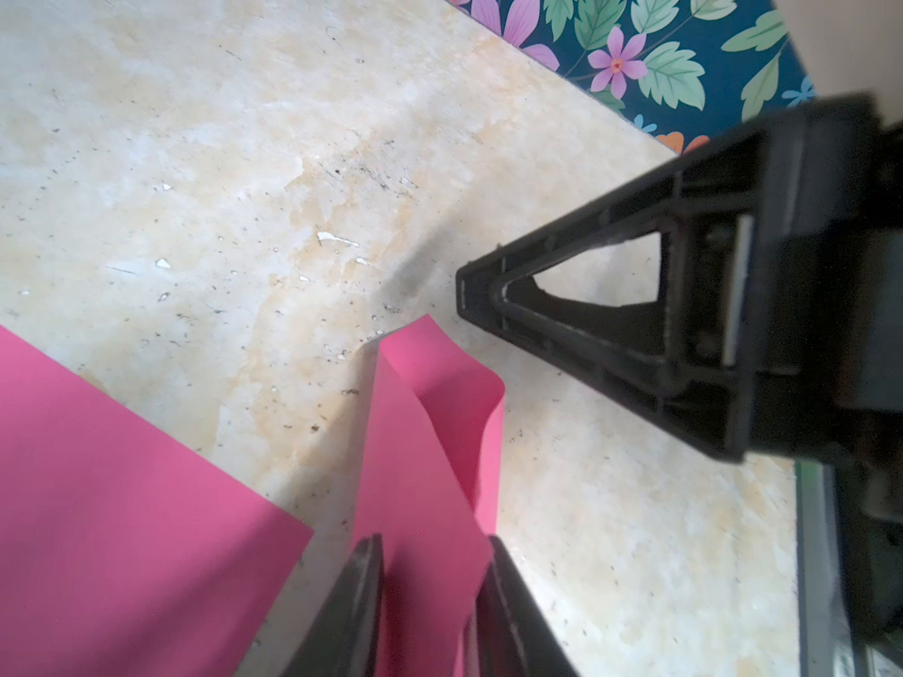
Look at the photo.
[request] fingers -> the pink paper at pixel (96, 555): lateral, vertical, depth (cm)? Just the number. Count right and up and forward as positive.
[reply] (-9.9, -1.5, 1.0)
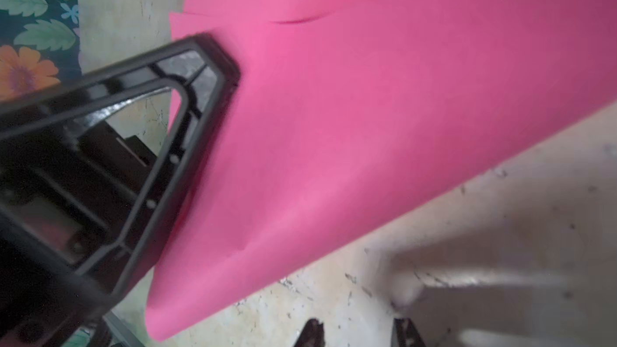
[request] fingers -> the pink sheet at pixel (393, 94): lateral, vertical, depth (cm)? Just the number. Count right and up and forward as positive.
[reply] (1.1, 6.9, 1.5)
